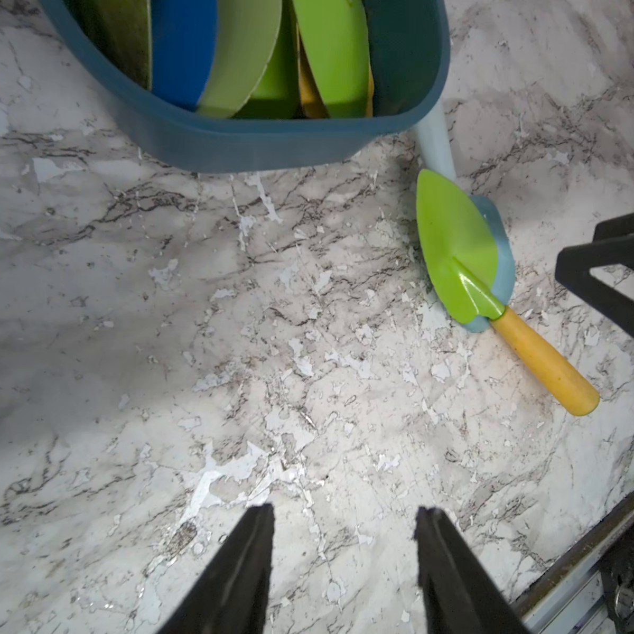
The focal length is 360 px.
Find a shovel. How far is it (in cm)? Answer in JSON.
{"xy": [463, 241], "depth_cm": 22.5}
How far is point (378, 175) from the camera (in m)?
0.23
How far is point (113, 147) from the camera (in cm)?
16.6
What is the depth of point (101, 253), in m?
0.16
